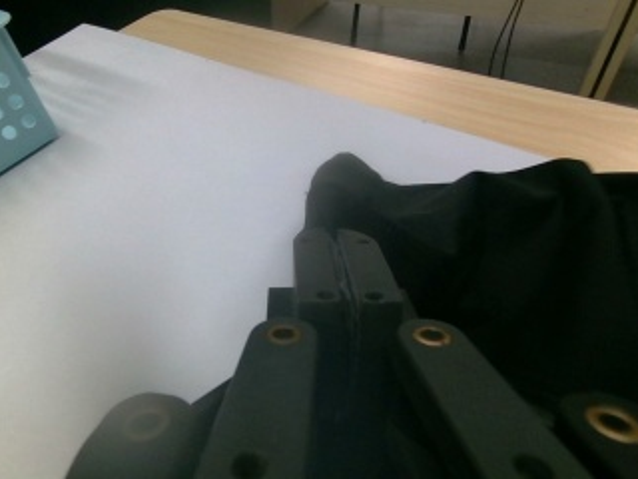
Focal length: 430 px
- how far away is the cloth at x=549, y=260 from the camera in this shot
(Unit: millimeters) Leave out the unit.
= 201
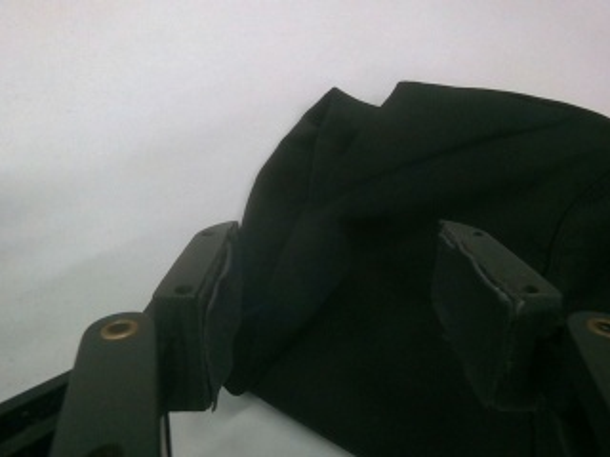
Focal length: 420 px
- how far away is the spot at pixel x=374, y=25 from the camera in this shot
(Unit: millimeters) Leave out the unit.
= 244
